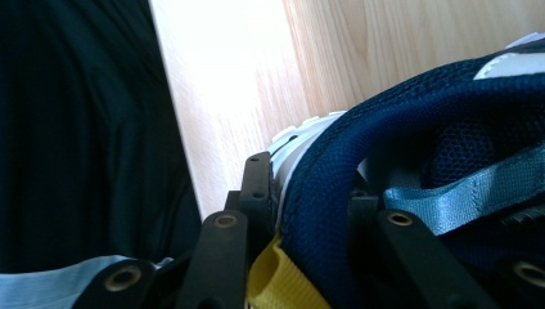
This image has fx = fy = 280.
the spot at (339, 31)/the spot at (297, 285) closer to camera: spot at (297, 285)
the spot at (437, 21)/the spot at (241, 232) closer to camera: spot at (241, 232)
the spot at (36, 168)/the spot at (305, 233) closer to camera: spot at (305, 233)
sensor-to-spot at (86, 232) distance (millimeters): 208
